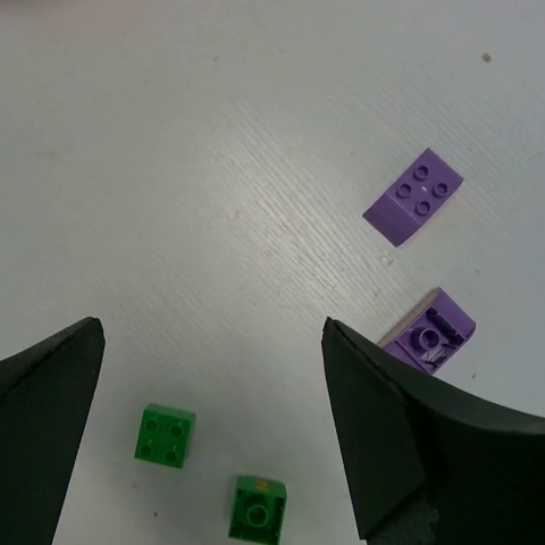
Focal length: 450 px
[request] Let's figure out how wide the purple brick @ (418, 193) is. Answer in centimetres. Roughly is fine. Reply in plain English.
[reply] About 3 centimeters.
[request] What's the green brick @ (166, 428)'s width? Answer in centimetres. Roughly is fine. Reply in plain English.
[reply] About 3 centimeters.
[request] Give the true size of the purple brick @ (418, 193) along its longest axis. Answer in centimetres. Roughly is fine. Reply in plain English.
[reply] Somewhere around 6 centimeters.
